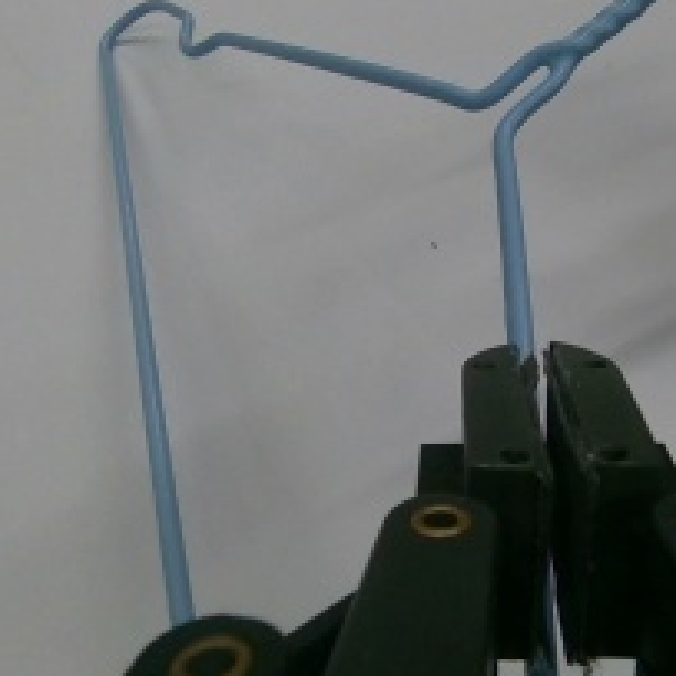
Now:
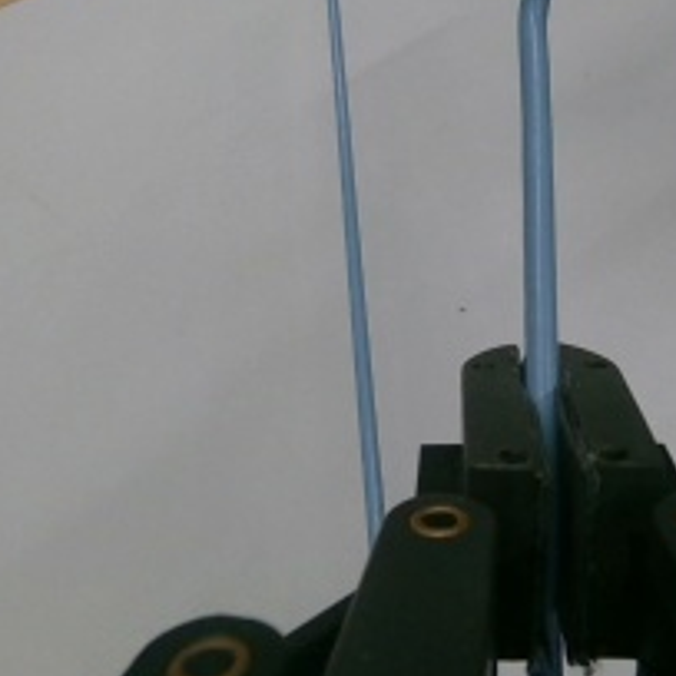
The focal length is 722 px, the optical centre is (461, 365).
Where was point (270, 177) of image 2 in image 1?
[265, 91]
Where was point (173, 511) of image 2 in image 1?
[65, 376]
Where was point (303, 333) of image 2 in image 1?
[258, 235]
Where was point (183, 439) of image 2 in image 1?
[100, 308]
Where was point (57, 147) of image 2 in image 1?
[56, 21]
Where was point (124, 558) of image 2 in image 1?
out of view
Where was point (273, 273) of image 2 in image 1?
[243, 175]
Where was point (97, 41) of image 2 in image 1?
out of view
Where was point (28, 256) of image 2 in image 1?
out of view
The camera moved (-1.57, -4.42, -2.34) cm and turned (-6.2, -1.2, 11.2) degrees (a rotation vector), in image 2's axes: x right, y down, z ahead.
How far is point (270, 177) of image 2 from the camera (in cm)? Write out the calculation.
In image 1: (265, 91)
Lens distortion: small
Without the rotation = (265, 91) rotated by (6.2, 1.2, -11.2) degrees = (213, 45)
Parallax in y = 45 - 177 = -132 px
Pixels from centre = 45 - 365 = -320 px
Depth = (focal length * move down - pixels from centre * move ahead) / parallax = (722 * (-4.42) - (-320) * (-2.34)) / (-132) = (-3191.24 - 748.8) / (-132) = -3940.04 / (-132) = 29.8 cm
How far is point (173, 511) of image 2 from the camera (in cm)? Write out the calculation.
In image 1: (65, 376)
Lens distortion: small
Without the rotation = (65, 376) rotated by (6.2, 1.2, -11.2) degrees = (87, 373)
Parallax in y = 373 - 511 = -138 px
Pixels from centre = 373 - 365 = 8 px
Depth = (focal length * move down - pixels from centre * move ahead) / parallax = (722 * (-4.42) - 8 * (-2.34)) / (-138) = (-3191.24 - (-18.72)) / (-138) = -3172.52 / (-138) = 23.0 cm
